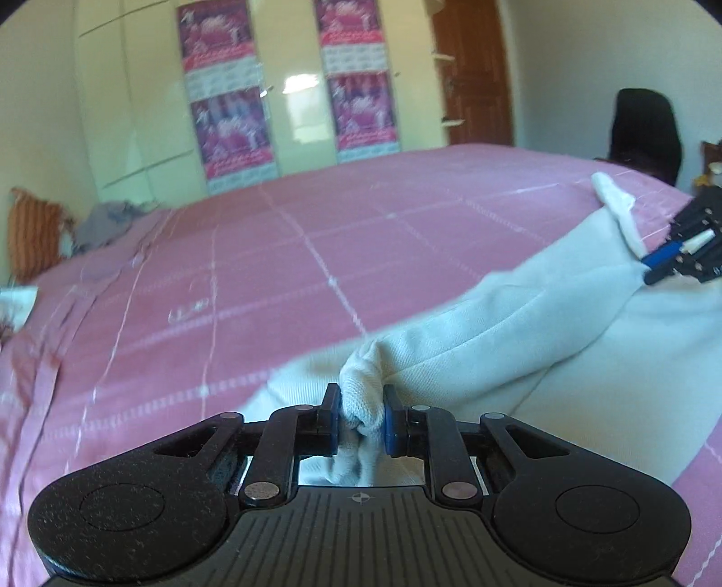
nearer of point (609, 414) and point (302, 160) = point (609, 414)
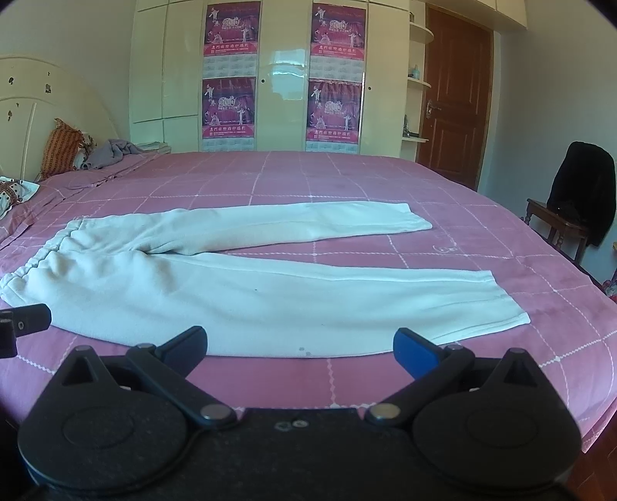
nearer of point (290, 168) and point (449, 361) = point (449, 361)
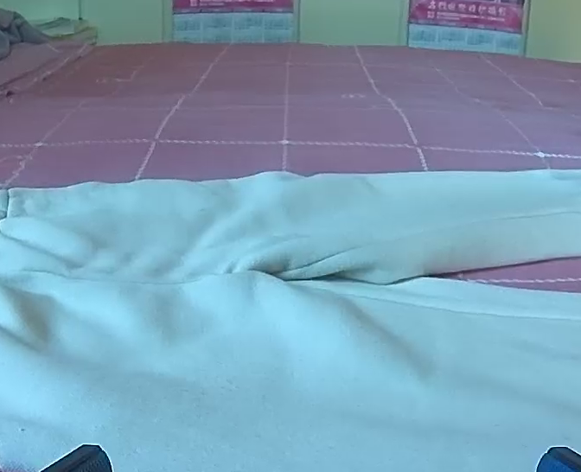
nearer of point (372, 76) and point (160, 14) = point (372, 76)
